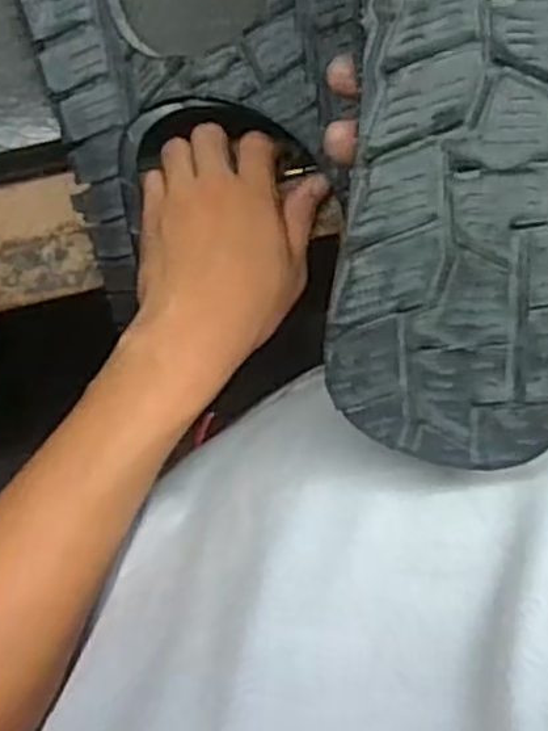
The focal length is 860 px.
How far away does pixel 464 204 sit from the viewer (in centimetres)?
28.1

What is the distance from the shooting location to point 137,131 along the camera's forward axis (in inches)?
17.90

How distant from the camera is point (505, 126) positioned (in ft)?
0.90

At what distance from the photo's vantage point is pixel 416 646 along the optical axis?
0.28 metres

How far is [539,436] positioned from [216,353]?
17.9cm

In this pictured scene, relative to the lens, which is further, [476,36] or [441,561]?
[441,561]

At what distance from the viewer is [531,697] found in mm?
244

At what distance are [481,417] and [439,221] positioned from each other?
6.9 centimetres

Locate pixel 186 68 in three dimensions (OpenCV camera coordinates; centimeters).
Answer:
(-4.6, -15.8, 43.9)

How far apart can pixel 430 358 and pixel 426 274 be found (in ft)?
0.10

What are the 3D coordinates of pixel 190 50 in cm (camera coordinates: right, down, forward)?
(-4.5, -17.1, 44.7)

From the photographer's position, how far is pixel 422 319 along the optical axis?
0.30 meters

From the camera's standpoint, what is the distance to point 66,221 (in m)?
0.53

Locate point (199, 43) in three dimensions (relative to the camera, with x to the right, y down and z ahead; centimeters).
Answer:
(-4.0, -17.5, 44.7)

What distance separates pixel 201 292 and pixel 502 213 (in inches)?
7.44

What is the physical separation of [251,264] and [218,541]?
0.14 meters

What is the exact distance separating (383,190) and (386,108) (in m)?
0.03

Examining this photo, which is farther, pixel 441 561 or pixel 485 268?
pixel 441 561

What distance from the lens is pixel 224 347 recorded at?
429 mm

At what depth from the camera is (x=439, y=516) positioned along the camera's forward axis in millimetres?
336
